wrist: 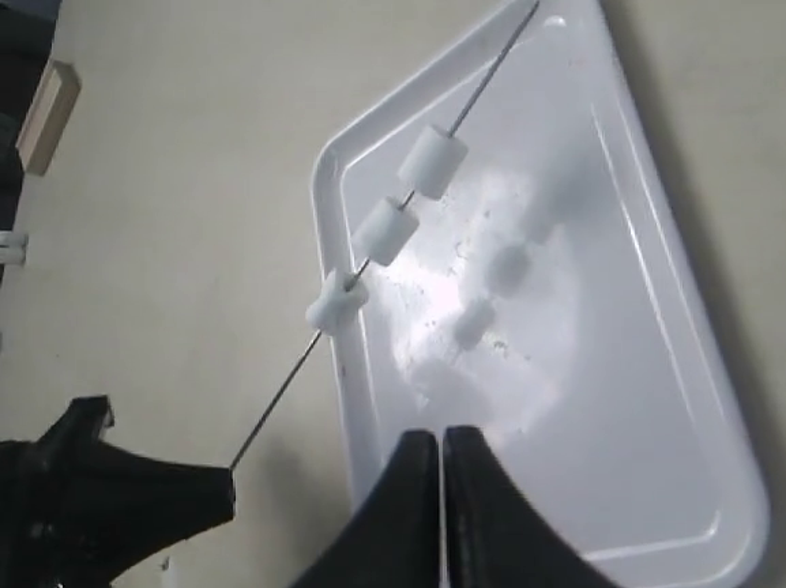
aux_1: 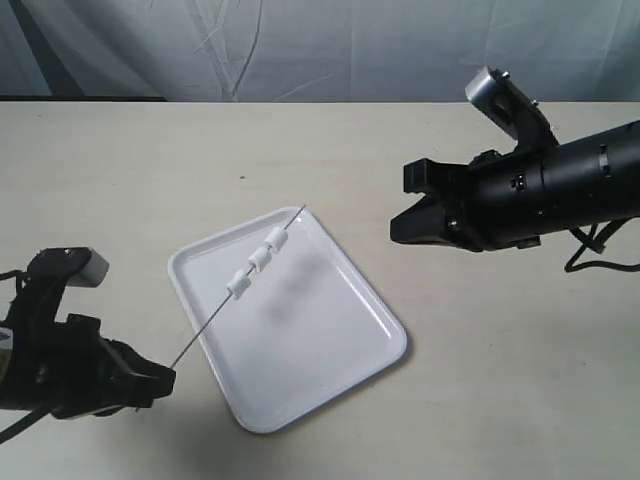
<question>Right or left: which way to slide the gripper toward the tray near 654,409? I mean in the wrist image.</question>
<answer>Right</answer>
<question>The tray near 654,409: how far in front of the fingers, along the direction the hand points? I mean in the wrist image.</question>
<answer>About 11.9 centimeters</answer>
